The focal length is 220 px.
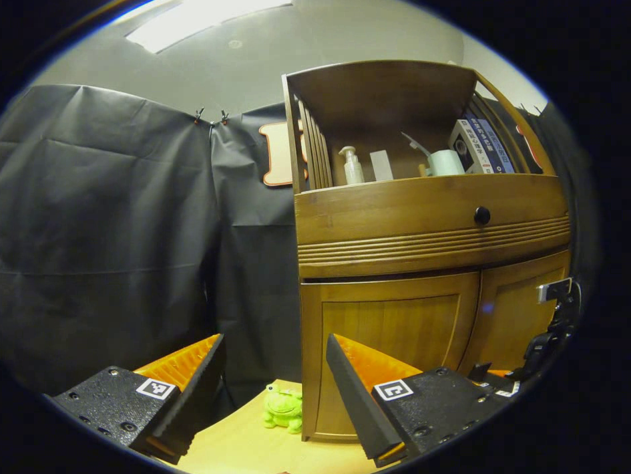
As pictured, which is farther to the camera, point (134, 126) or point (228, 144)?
point (228, 144)

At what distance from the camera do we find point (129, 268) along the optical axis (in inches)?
13.94

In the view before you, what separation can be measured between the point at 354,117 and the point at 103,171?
2.414 feet

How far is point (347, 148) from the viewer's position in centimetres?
52.8

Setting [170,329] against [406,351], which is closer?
[406,351]

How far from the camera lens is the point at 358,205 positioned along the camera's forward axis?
0.287m

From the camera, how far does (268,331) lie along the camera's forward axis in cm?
69.6

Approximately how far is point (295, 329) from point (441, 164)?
74.8 centimetres

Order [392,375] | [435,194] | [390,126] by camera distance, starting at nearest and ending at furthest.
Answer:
[392,375] < [435,194] < [390,126]

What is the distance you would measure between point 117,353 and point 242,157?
844 mm

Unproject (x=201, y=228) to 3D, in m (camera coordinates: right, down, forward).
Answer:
(-0.335, -0.030, 0.570)

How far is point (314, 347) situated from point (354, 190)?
11.34 inches

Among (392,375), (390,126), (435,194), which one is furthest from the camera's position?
(390,126)

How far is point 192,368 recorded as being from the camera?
3.17 inches

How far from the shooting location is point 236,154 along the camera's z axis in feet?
2.421

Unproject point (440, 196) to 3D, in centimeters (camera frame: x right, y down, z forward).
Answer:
(17.2, -6.1, 25.1)

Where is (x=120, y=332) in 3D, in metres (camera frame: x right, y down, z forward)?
(-0.433, 0.257, 0.287)

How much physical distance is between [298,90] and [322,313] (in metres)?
0.593

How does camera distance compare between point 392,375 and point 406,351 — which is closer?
point 392,375

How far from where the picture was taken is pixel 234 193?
71.1 cm

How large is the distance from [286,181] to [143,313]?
0.660 metres

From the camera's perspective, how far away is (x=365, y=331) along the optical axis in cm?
29.3

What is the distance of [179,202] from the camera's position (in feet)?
1.714
